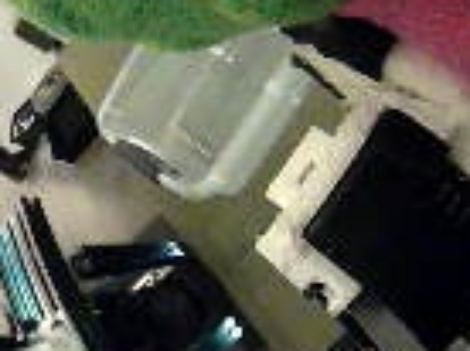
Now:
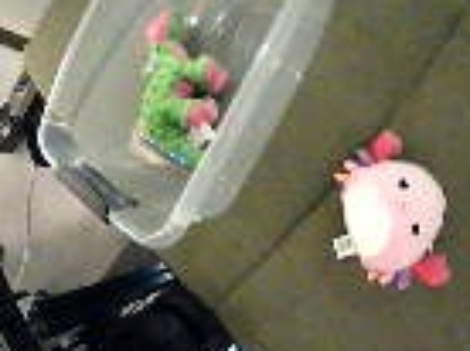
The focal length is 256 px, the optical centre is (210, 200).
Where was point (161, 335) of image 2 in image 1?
[168, 308]
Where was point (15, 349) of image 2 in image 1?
[57, 282]
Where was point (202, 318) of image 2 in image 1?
[205, 294]
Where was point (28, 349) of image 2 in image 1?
[67, 289]
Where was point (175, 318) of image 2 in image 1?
[182, 293]
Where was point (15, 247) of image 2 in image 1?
hidden
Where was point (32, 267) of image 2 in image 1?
hidden
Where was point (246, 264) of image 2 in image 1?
[253, 235]
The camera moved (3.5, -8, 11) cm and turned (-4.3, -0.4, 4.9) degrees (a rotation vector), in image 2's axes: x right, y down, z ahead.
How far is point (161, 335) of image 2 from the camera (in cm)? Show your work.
In image 1: (168, 308)
Lens distortion: too large to triangulate
Depth by eye ≈ 61.3 cm
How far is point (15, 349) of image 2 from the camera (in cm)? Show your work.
In image 1: (57, 282)
Lens distortion: too large to triangulate
Depth by eye ≈ 26.5 cm
